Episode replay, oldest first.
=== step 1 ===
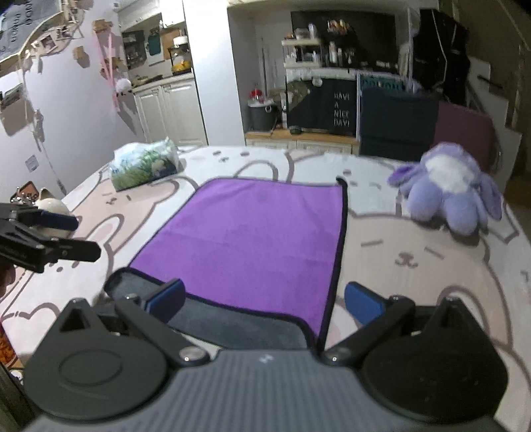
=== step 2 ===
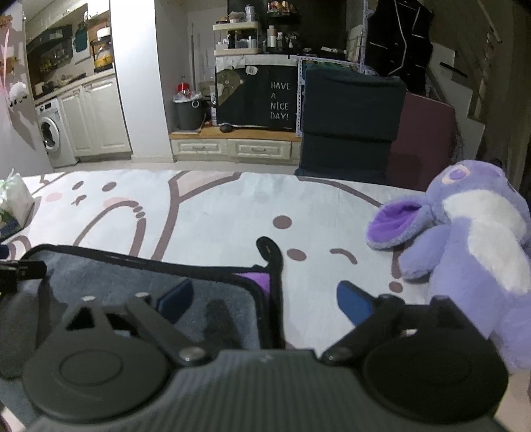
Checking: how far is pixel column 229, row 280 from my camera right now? Pixel column 229, row 280 appears at a camera distance of 188 millimetres.
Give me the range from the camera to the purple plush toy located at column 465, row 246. The purple plush toy located at column 465, row 246 lies at roughly 147 millimetres from the camera.
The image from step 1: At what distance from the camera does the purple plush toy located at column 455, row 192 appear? The purple plush toy located at column 455, row 192 has a depth from the camera of 306 millimetres.
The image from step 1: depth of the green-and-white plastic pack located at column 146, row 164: From where the picture was taken, the green-and-white plastic pack located at column 146, row 164 is about 528 millimetres away.
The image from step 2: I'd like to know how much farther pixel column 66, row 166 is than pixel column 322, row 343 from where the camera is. The distance from the camera to pixel column 66, row 166 exceeds that to pixel column 322, row 343 by 1950 millimetres.
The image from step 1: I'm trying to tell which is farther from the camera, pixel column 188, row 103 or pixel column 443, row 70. Between pixel column 188, row 103 and pixel column 443, row 70, the more distant from the lens is pixel column 188, row 103.
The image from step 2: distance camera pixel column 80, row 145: The camera depth at pixel column 80, row 145 is 1982 millimetres.
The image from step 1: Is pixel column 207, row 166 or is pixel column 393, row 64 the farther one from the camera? Of pixel column 207, row 166 and pixel column 393, row 64, the camera is farther from pixel column 393, row 64.
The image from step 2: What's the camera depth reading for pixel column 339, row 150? Looking through the camera, pixel column 339, row 150 is about 891 millimetres away.
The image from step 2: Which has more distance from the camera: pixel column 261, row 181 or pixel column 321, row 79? As for pixel column 321, row 79 and pixel column 261, row 181, the farther away is pixel column 321, row 79.
